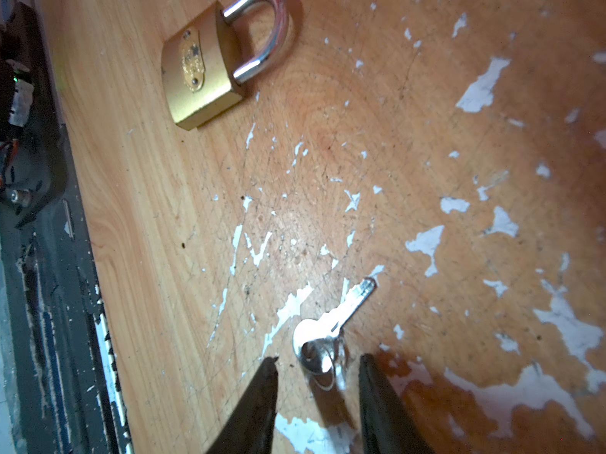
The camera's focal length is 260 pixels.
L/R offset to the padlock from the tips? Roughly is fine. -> Left by 54 mm.
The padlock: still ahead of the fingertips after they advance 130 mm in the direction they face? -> No.
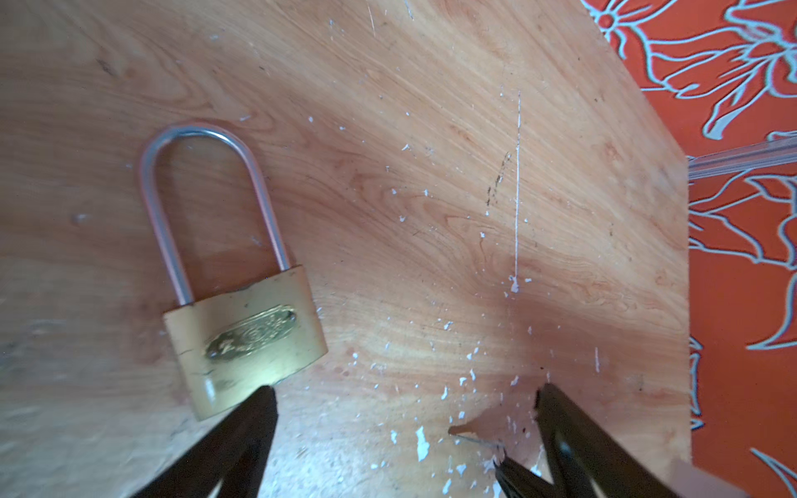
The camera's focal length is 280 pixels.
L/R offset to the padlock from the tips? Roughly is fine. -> Left by 69 mm.
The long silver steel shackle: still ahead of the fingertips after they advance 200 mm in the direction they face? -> No.
